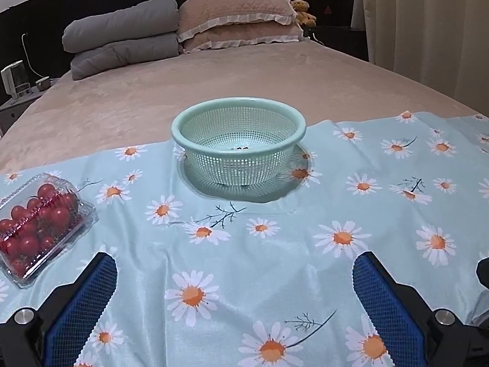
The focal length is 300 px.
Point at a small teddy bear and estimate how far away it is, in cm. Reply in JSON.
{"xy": [306, 17], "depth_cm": 173.0}
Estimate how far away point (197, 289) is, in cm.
28.7
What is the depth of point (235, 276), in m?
0.300
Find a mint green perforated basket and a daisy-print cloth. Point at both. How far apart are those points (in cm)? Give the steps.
Mint green perforated basket: at (240, 135), depth ≈ 55.8 cm
Daisy-print cloth: at (235, 334), depth ≈ 25.1 cm
Difference in the image plane ≈ 22.3 cm
Depth difference = 55.8 − 25.1 = 30.7 cm
Total distance = √(difference in the image plane² + depth difference²) = √(22.3² + 30.7²) = 37.9 cm
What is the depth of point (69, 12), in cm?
149.2
